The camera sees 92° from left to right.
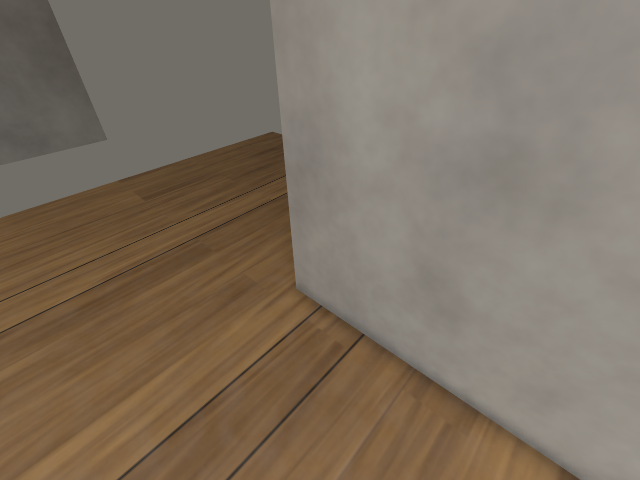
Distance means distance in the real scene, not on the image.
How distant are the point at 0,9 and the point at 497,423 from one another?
8.456 feet

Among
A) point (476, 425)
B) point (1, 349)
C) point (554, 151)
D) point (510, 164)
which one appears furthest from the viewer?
point (1, 349)

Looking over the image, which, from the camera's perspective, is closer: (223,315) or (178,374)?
(178,374)

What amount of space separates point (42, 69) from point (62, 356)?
5.896 feet

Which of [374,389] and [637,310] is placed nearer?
[637,310]

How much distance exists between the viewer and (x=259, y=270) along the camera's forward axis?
966mm

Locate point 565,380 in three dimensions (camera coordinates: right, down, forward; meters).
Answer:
(0.363, 0.208, 0.458)

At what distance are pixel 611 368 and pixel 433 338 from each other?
25.8cm

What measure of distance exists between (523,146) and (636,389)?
1.138 feet

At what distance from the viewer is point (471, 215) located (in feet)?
1.448

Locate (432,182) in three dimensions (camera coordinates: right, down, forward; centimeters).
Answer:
(16.7, -8.5, 45.9)

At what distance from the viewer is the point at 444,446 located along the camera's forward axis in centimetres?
56.5

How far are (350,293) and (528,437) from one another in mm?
417

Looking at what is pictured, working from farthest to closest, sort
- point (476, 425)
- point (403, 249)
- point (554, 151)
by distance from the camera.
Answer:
point (476, 425) → point (403, 249) → point (554, 151)

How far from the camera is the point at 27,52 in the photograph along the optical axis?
1.633 metres

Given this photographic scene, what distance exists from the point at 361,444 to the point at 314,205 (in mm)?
471

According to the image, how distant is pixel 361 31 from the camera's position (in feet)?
1.407

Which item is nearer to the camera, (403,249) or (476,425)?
(403,249)

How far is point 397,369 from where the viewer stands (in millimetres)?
689

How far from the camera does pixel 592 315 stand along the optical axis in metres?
0.393

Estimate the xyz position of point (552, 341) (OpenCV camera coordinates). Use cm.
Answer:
(33.4, 14.6, 44.4)

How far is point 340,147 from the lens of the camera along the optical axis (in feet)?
1.798

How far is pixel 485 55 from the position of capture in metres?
0.346
